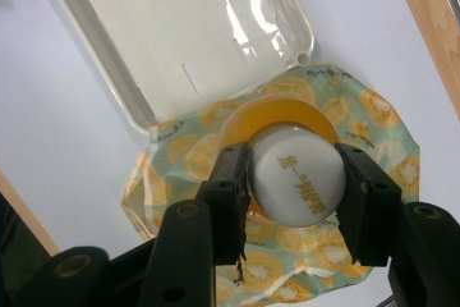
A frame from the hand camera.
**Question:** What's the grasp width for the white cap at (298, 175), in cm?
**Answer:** 3.1 cm

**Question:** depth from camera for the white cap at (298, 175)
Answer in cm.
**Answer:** 9.1 cm

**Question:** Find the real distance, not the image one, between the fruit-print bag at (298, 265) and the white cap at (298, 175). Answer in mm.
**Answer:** 206 mm

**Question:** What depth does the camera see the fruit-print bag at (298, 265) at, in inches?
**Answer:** 10.6 in

